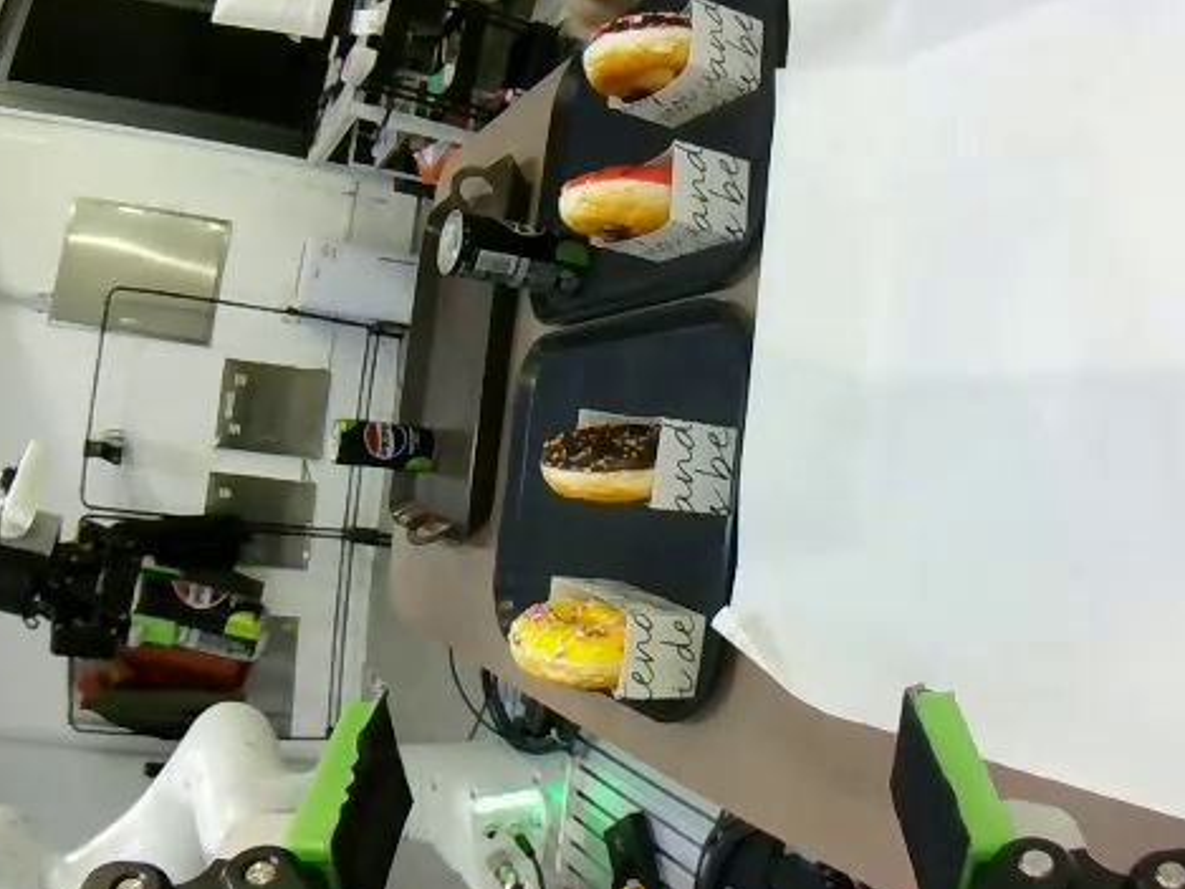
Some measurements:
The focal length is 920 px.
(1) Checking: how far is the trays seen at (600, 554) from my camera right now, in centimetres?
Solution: I'd estimate 66.5 centimetres.
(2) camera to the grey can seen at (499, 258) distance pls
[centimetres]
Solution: Somewhere near 68.3 centimetres.
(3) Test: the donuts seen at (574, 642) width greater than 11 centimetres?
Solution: no
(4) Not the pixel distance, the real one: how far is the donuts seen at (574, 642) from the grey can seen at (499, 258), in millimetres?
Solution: ~303 millimetres
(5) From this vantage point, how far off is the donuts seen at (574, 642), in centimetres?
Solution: The depth is 55.0 centimetres.
